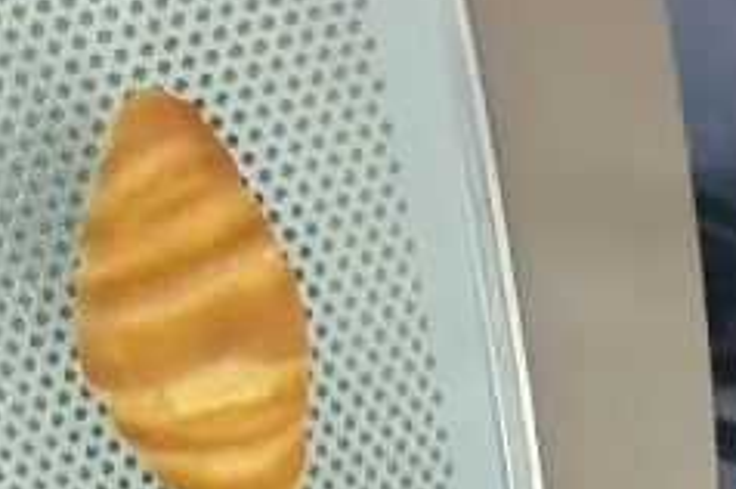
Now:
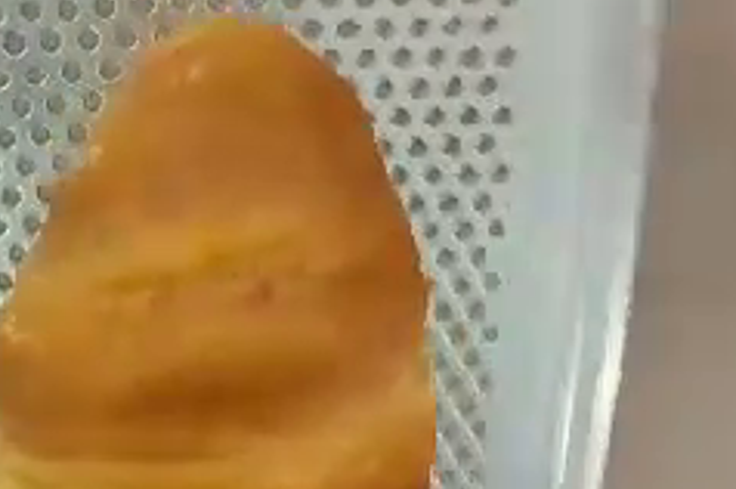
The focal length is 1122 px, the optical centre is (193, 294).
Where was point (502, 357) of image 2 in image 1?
[436, 339]
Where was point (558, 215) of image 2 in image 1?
[449, 229]
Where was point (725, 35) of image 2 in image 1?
[534, 78]
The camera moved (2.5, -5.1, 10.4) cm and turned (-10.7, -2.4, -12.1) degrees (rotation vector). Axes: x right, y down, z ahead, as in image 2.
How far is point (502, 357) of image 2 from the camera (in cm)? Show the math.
In image 1: (436, 339)
Lens distortion: too large to triangulate
Estimated depth ≈ 27.5 cm
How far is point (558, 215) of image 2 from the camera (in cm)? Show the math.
In image 1: (449, 229)
Lens distortion: too large to triangulate
Estimated depth ≈ 25.9 cm
